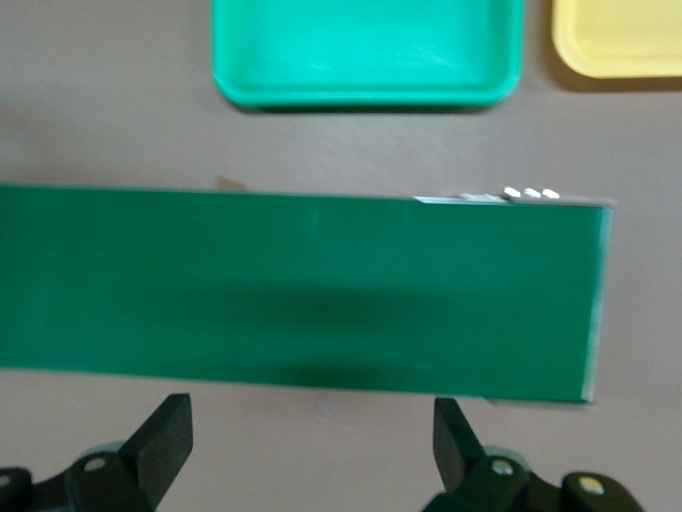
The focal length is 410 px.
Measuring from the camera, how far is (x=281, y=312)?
312 millimetres

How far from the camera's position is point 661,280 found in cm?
36.3

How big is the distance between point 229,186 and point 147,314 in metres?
0.132

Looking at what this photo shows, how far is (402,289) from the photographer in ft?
1.006

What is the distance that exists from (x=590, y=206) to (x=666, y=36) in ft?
0.582

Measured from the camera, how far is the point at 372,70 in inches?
14.03

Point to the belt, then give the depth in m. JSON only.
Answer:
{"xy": [299, 289], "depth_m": 0.310}

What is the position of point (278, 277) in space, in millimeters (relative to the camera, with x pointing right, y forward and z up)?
(-49, 310, -15)

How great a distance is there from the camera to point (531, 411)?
0.382 meters

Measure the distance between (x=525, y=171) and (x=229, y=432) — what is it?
36.9 centimetres

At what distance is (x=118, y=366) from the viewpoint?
32.3cm

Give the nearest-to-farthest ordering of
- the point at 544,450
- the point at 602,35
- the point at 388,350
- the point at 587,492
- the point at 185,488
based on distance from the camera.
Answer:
the point at 587,492 < the point at 388,350 < the point at 602,35 < the point at 544,450 < the point at 185,488

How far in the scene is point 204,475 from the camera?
16.04 inches

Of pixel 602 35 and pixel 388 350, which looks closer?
pixel 388 350

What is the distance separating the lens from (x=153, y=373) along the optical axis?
0.322m

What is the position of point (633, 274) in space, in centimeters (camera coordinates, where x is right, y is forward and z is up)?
(25.8, 36.4, -1.5)

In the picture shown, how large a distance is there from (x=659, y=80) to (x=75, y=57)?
511mm

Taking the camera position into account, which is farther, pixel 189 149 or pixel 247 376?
pixel 189 149
